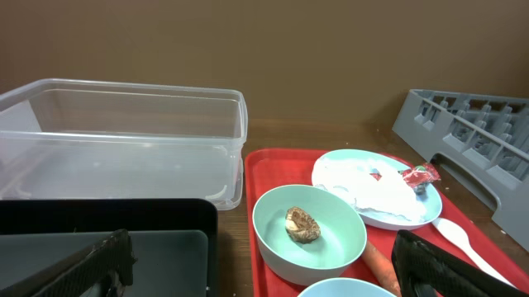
Does the plate @ (386, 221) appear on the left or right relative to the tool tip?

right

Please give the three-axis offset from the jaws to the carrot. [cm] Leave out the unit. Positive means right and down and forward.

[+11.9, +15.7, +12.6]

Sideways adjustment for the black tray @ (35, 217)? [cm] Leave out the unit. Count right as positive.

-24.3

